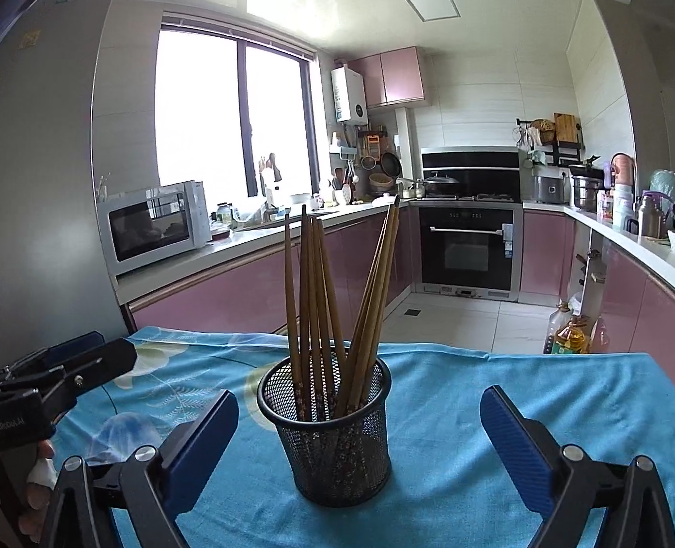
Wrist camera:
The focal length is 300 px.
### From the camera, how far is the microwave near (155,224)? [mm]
It's 874 mm away.

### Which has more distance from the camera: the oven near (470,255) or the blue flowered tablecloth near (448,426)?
The farther one is the oven.

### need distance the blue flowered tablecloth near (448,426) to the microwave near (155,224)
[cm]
Close to 102.0 cm.

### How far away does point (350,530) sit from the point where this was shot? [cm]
Roughly 15.3 cm.

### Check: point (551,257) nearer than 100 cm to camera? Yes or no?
No.

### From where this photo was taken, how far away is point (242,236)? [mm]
Its depth is about 1190 mm.

